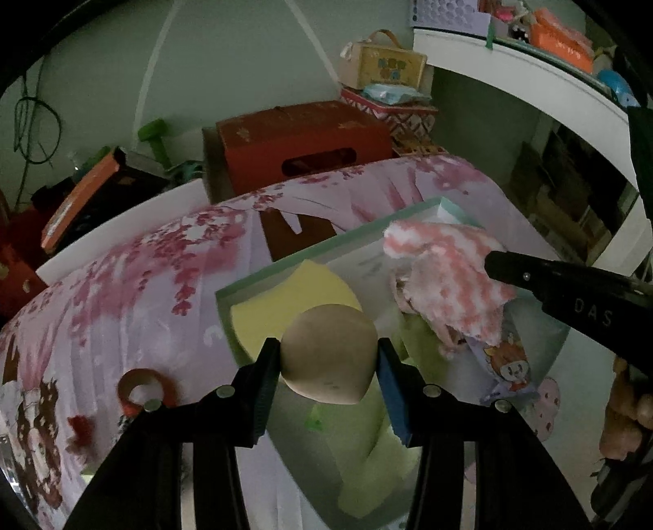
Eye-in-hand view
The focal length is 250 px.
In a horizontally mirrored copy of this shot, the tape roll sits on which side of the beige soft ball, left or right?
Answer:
right
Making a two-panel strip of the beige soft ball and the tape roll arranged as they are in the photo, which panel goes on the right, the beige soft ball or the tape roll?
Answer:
the beige soft ball
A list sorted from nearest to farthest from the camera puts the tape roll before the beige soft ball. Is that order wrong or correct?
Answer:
wrong
